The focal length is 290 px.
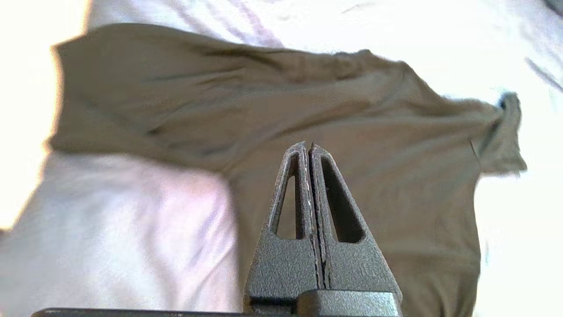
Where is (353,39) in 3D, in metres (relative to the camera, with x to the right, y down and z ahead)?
(0.113, -0.191, 0.451)

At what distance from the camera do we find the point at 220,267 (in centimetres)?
33.3

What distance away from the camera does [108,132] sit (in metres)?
0.293

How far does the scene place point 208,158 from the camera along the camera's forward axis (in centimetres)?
32.0

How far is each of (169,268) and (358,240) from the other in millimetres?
280

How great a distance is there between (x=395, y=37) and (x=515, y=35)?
0.345 m

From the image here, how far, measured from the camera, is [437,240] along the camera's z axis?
18.87 inches

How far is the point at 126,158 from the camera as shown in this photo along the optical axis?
0.996 ft

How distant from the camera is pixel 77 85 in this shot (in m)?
0.306

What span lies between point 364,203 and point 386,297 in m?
0.375

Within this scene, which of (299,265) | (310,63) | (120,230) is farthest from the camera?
(310,63)

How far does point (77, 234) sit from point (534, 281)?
2.657 ft

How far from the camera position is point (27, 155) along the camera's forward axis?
29.0 cm

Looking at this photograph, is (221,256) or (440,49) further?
(440,49)

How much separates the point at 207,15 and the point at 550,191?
781 mm

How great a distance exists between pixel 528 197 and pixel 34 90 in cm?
84.8

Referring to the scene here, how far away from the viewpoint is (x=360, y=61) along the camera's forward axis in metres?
0.438

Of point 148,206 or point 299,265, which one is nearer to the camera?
point 299,265

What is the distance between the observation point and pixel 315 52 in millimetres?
417

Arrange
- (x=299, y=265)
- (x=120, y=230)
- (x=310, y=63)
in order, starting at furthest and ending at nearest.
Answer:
(x=310, y=63) → (x=120, y=230) → (x=299, y=265)

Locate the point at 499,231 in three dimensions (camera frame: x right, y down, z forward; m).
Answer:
(0.427, 0.141, 0.555)

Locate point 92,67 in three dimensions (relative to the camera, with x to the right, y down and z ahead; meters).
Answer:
(-0.208, -0.102, 0.310)

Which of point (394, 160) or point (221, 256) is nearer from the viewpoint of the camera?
point (221, 256)
